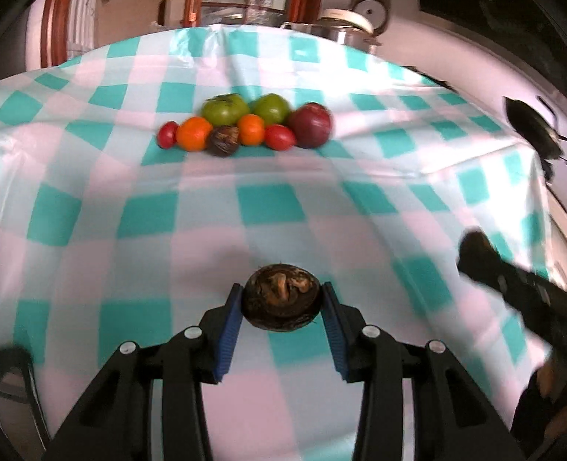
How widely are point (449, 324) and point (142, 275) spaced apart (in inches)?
9.62

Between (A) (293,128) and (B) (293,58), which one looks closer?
(A) (293,128)

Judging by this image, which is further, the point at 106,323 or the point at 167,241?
the point at 167,241

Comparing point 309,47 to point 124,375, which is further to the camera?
point 309,47

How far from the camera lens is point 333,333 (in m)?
0.088

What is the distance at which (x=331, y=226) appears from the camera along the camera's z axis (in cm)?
19.7

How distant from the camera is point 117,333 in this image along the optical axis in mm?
104

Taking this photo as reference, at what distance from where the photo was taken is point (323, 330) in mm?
133

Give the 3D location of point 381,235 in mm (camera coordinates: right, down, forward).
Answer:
(92, 5, 200)

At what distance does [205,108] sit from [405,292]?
0.980ft

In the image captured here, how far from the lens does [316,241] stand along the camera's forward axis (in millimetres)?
183

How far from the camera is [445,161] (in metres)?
0.281

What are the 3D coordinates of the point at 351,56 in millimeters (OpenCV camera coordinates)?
(133, -340, 332)

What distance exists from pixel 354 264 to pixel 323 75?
13.63 inches

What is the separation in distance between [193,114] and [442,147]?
1.268 ft

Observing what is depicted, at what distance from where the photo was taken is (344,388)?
107 millimetres

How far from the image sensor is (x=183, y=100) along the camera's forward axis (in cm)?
27.6

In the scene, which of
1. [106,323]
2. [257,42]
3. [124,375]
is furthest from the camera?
[257,42]

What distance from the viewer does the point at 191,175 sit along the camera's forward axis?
219mm

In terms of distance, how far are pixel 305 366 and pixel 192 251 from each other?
110 mm

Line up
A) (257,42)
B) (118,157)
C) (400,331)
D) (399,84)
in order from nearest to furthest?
(400,331) < (118,157) < (257,42) < (399,84)

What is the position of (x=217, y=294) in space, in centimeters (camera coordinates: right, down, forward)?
(-4.2, 4.1, 13.8)

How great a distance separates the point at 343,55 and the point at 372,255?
387 mm
